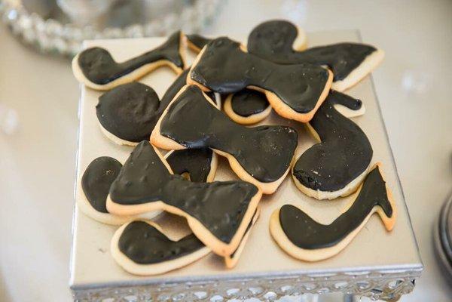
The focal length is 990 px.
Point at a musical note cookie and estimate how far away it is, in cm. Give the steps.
Position in the image: (340, 229)
Endpoints: (279, 244), (392, 197)
Span in pixels = √((392 - 279)² + (244 - 197)²) = 122 px
True span ≈ 7.2 cm
Distance = focal length · true span / span in pixels = 990 · 7.2 / 122 = 58.4 cm
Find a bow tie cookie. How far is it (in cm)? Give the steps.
Position in the image: (226, 138)
Endpoints: (164, 112), (289, 165)
Span in pixels = √((289 - 164)² + (165 - 112)²) = 136 px
True span ≈ 8.3 cm
Distance = focal length · true span / span in pixels = 990 · 8.3 / 136 = 60.4 cm
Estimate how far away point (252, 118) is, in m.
0.63
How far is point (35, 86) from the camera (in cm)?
77.4
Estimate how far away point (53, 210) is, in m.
0.72
